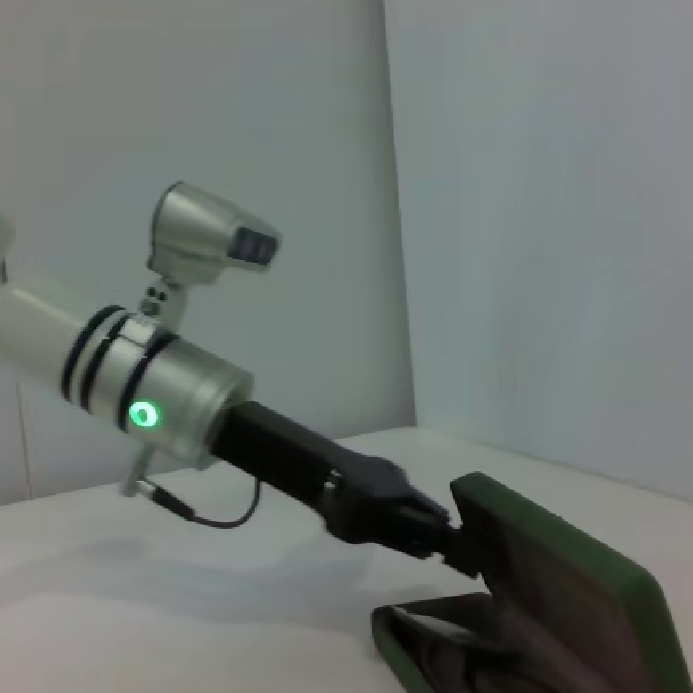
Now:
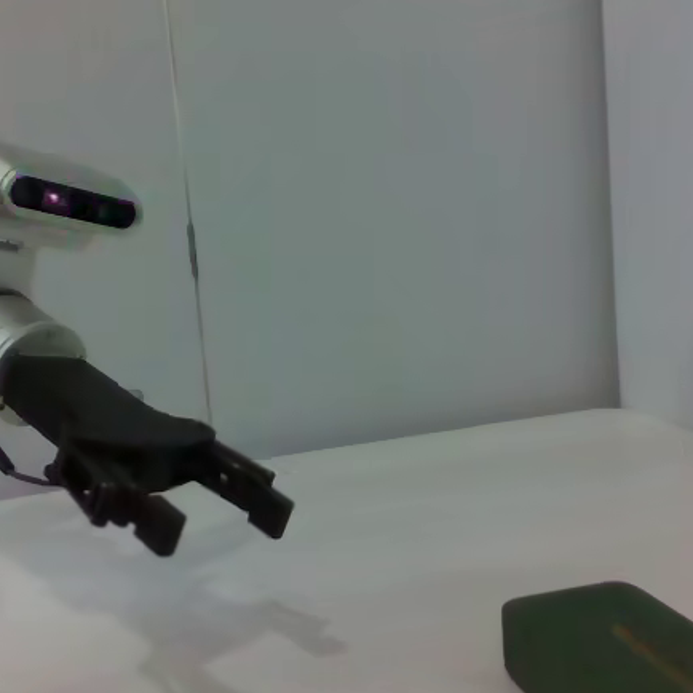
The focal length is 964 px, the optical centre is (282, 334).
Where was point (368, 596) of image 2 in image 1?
[184, 608]
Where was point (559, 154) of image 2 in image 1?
[354, 191]
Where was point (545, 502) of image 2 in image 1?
hidden
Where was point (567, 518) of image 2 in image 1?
hidden
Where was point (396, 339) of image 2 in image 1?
hidden
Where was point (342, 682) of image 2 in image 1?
[159, 688]
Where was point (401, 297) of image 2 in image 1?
[214, 327]
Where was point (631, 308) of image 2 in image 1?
[423, 332]
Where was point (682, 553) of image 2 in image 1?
hidden
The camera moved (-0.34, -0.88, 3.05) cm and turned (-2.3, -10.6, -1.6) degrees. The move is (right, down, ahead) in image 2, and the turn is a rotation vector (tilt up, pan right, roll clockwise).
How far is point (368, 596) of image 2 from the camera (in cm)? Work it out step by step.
Match in image 1: (184, 608)
Lens distortion: small
Corrected for the turn = (184, 608) rotated by (2.3, 10.6, 1.6) degrees = (356, 566)
Disparity in y = 566 - 596 = -30 px
Pixels from centre = 566 - 334 = 232 px
Depth = (focal length · move down - pixels from centre · move ahead) / disparity = (964 · (-0.88) - 232 · 3.05) / (-30) = (-848.32 - 707.6) / (-30) = -1555.92 / (-30) = 51.9 cm
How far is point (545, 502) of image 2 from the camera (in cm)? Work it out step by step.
Match in image 1: hidden, so can't triangulate
Depth ≈ 65.6 cm
